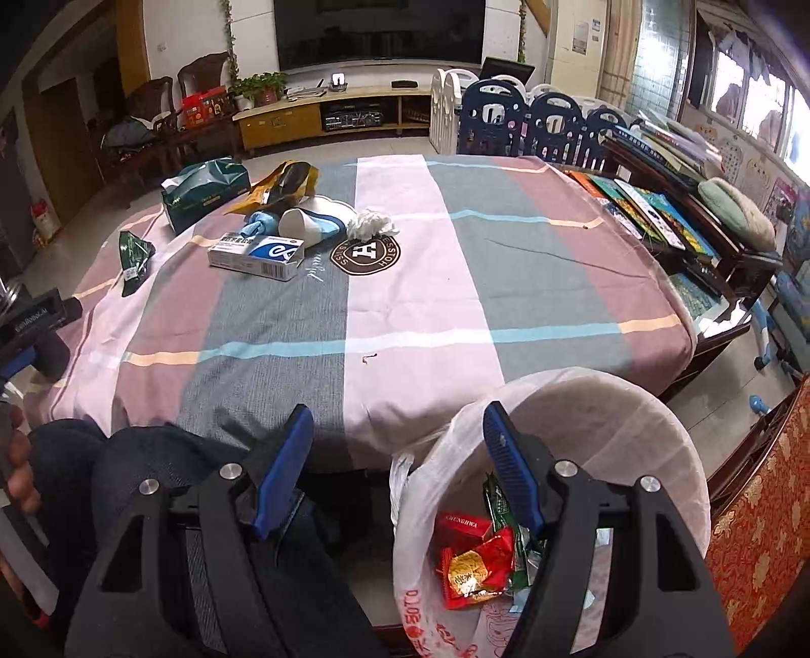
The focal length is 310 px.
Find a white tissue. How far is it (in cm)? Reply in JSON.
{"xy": [372, 222], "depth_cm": 35.4}
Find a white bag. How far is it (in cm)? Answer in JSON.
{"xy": [595, 419], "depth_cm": 24.4}
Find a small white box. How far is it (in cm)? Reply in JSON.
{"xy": [271, 256], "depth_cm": 32.2}
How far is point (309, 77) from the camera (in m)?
1.860
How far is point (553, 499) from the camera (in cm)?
6.5
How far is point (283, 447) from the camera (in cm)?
8.8
